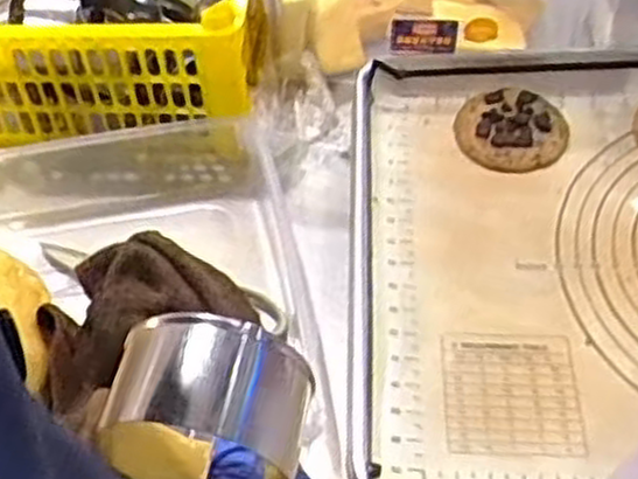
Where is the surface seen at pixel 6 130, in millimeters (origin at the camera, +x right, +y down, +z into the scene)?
(-273, -95, 768)

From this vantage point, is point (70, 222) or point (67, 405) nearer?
point (67, 405)

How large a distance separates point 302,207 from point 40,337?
9.70 inches

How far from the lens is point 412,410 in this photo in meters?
0.600

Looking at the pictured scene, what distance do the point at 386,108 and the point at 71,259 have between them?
29.2 centimetres

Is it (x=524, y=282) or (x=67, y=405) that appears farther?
(x=524, y=282)

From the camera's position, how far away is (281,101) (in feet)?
2.587

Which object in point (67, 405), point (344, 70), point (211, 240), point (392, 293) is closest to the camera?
point (67, 405)

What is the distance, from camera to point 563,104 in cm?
77.3

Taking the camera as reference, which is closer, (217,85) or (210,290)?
(210,290)

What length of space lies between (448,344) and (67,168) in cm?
36.4

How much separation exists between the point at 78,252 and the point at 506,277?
328 millimetres

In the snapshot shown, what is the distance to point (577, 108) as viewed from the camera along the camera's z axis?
0.773 meters

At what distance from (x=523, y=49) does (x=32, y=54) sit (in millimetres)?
411

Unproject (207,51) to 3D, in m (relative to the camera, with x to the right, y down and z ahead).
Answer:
(-0.085, -0.143, 0.680)

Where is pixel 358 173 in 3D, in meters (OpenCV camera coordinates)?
(0.031, -0.053, 0.721)

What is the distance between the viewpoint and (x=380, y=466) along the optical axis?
56.7 cm

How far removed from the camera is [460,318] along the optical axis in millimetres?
646

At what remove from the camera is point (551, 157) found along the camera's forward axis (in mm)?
733

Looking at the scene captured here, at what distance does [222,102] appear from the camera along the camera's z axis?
0.723m

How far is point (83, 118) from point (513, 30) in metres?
0.376

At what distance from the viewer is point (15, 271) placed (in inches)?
25.47

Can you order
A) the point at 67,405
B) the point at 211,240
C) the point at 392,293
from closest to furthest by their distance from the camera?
the point at 67,405, the point at 392,293, the point at 211,240
